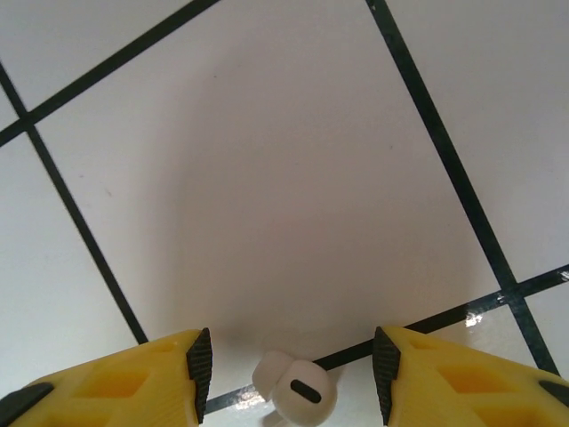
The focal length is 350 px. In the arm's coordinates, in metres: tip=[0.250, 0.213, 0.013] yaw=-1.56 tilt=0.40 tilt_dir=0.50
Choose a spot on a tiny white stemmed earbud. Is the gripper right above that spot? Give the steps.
Tiny white stemmed earbud: at (296, 391)
Where the gripper would land: (295, 338)
Error right in the picture: about 0.001 m
Error up in the picture: about -0.013 m
Picture right, in the arm's axes = (cos(yaw), sin(yaw)) = (cos(-1.56), sin(-1.56)) = (0.011, -1.000)
Picture up, in the arm's axes = (-sin(yaw), cos(yaw)) = (1.000, 0.011)
Move = error right * picture right + error up * picture up = 0.001 * (0.011, -1.000) + (-0.013) * (1.000, 0.011) = (-0.013, -0.001) m
Goal = tip + move = (0.250, 0.213) + (-0.013, -0.001) = (0.237, 0.212) m
Distance to move = sqrt((-0.013)^2 + (-0.001)^2) = 0.013 m
Lined up (within 0.02 m)? 0.013 < 0.02, so yes
